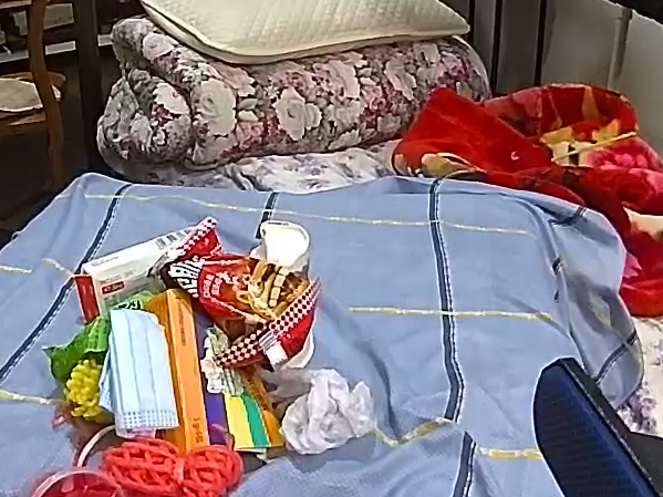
- Can you tell how far the blue face mask is from the camera in cm? Roughly is fine.
= 35
- Point to a crumpled white tissue, then give the depth in cm.
= column 328, row 412, 35 centimeters
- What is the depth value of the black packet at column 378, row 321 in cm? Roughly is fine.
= not in the image
